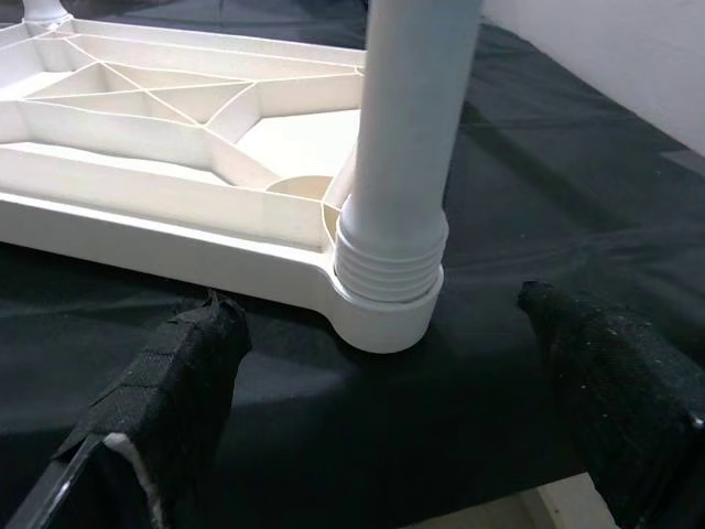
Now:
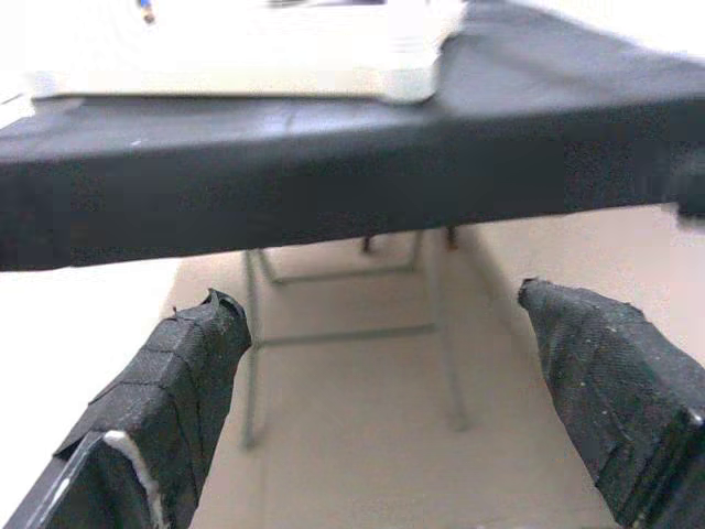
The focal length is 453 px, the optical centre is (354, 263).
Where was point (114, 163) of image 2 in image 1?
out of view
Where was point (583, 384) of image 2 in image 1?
on the gripper
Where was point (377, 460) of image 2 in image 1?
out of view
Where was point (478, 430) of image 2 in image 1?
out of view
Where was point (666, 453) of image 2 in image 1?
on the gripper
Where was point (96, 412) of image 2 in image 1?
on the gripper
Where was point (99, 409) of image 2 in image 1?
on the gripper
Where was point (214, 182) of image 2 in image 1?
out of view
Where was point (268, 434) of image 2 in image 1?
out of view
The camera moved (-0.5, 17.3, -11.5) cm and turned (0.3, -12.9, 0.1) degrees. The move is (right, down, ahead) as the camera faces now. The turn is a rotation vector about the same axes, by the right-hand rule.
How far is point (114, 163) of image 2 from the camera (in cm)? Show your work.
In image 1: out of view, so can't triangulate
Depth ≈ 32.0 cm
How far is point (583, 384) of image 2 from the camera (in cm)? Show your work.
In image 1: it moves with the camera, so can't triangulate
Depth ≈ 8.1 cm
